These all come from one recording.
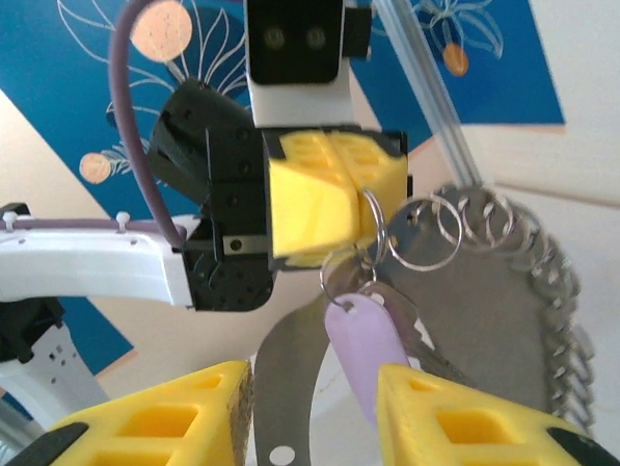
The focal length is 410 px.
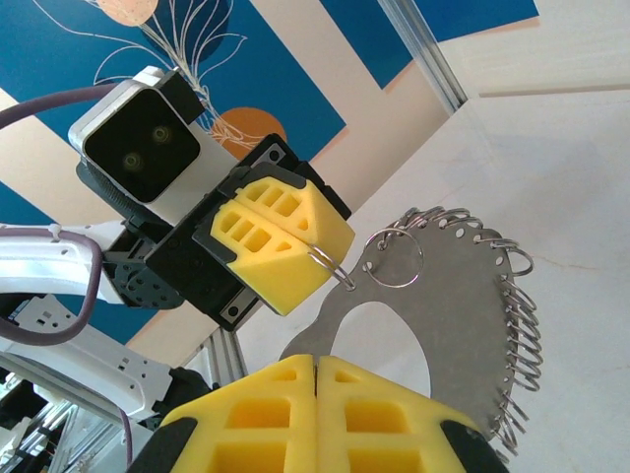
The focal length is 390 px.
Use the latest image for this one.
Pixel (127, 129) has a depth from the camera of 164 millimeters.
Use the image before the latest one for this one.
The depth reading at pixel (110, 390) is 785 millimeters.
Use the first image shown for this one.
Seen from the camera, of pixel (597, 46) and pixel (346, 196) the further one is pixel (597, 46).
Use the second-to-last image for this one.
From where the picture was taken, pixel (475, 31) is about 655 millimeters away.
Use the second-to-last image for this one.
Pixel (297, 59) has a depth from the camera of 187 millimeters.
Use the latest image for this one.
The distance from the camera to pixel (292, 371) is 82 millimeters.
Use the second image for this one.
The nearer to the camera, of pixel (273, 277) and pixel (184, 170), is pixel (273, 277).
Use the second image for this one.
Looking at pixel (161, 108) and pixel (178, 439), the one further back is pixel (161, 108).
